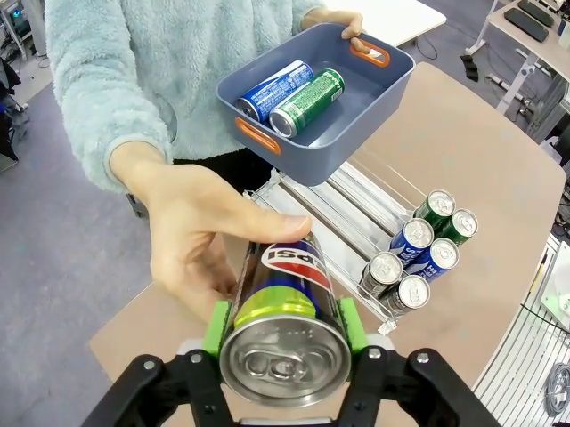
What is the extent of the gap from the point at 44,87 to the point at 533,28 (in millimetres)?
3701

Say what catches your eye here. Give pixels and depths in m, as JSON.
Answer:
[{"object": "dark can", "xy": [285, 285], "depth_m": 0.127}]

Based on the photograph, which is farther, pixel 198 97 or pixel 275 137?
pixel 198 97

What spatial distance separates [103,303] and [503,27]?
2437 mm

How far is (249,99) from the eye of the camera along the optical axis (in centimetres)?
43.1

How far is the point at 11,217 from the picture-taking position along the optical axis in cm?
158.3

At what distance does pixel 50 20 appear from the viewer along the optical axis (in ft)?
0.998

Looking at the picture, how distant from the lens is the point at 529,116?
206.6 cm

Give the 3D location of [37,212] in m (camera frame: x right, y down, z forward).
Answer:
(-1.582, -0.023, 1.610)

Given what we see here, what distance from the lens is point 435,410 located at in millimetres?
81

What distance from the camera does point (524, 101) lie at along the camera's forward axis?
82.70 inches

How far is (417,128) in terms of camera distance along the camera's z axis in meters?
0.750

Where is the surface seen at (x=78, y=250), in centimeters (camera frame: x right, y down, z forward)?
(-115.1, 19.3, 151.6)

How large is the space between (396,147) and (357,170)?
12.8 cm

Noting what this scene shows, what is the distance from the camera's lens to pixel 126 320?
0.542 meters

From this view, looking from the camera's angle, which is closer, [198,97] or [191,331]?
[198,97]

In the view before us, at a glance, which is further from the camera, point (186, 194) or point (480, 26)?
point (480, 26)

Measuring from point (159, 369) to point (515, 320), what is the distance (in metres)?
0.893
